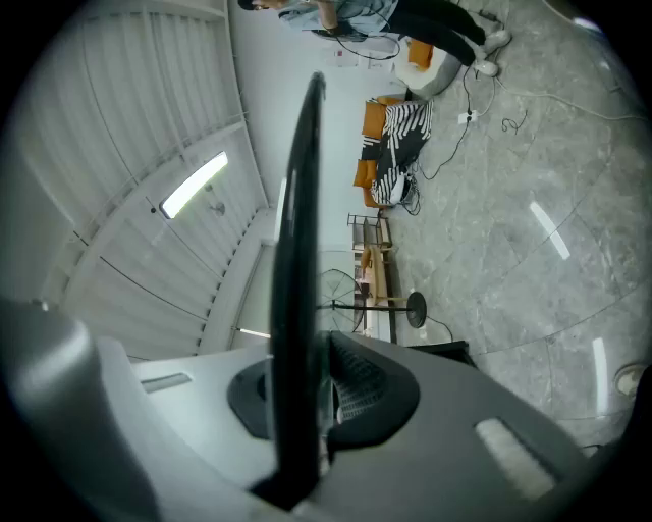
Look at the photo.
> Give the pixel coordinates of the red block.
no red block in view
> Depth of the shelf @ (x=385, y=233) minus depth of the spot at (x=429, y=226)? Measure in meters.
1.22 m
